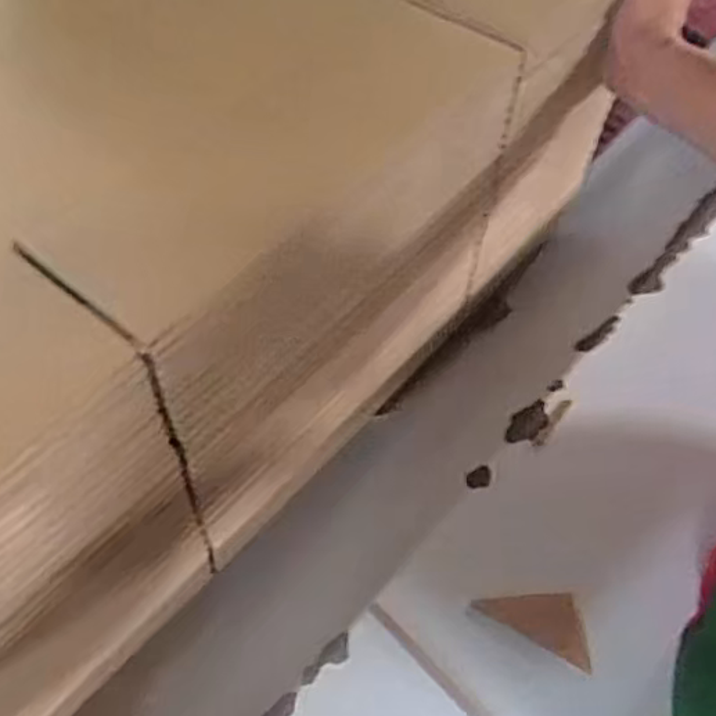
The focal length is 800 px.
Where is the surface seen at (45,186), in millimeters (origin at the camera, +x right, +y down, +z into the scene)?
(-168, -92, 429)

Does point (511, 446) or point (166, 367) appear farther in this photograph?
point (511, 446)

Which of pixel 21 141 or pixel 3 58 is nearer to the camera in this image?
pixel 21 141

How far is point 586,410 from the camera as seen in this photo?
0.571 metres

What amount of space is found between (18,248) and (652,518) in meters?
0.414

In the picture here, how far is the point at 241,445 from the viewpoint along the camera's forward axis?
504 mm

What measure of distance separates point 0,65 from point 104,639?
0.363m

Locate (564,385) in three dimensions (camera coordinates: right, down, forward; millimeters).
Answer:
(151, 20, 583)

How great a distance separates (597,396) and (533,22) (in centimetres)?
36.7

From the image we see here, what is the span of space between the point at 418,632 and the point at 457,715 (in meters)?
0.051

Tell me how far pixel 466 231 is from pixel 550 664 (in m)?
0.297

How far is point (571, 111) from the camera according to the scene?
0.614m

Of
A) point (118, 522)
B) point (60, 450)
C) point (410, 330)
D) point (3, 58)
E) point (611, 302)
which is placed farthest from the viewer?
point (611, 302)

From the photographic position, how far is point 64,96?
1.572ft

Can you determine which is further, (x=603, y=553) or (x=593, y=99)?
(x=593, y=99)

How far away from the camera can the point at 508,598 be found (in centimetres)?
49.5

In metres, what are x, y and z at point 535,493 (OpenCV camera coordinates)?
(0.119, 0.091, 0.536)

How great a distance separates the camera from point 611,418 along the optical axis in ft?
1.863

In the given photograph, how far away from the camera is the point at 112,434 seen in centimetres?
37.8

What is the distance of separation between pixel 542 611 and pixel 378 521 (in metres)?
0.134

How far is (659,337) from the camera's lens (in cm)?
60.4

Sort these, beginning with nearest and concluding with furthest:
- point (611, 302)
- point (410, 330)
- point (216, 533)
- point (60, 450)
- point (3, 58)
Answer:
point (60, 450)
point (3, 58)
point (216, 533)
point (410, 330)
point (611, 302)

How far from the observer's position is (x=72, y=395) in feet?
1.147
